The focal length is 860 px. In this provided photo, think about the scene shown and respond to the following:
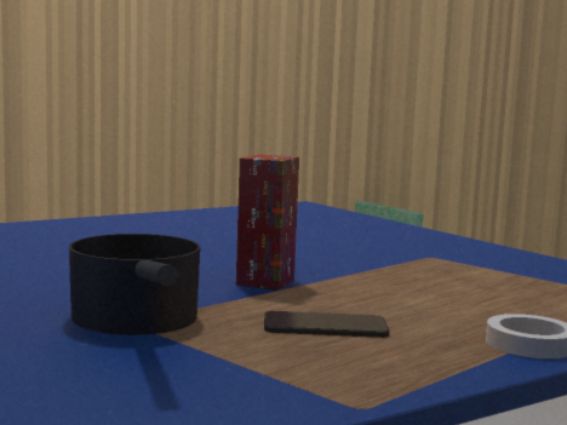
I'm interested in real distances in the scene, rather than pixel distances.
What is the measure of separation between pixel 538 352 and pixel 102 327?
20.48 inches

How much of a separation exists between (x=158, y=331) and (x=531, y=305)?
554mm

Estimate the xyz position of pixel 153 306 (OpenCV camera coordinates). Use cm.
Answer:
(-15.9, 11.6, 104.5)

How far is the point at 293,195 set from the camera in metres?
1.32

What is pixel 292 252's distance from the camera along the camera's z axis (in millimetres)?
1341

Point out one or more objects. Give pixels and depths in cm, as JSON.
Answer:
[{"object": "box", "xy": [267, 220], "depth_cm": 128.3}, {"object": "pot", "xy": [124, 289], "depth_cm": 103.3}, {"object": "phone", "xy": [326, 323], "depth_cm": 110.2}]

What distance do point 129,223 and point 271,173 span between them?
0.62 meters

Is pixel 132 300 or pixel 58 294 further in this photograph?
pixel 58 294

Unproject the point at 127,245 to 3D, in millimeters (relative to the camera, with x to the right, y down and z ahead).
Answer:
(-217, 46, 1189)

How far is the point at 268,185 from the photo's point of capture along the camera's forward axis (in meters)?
1.27

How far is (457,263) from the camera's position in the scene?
153.8 cm

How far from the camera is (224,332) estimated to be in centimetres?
107.3

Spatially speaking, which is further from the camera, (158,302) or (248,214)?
(248,214)

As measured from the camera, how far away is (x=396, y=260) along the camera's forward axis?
5.049ft

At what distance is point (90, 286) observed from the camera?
104.5 centimetres

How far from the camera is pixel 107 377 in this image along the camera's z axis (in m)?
0.90

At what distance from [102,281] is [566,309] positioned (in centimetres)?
66.2
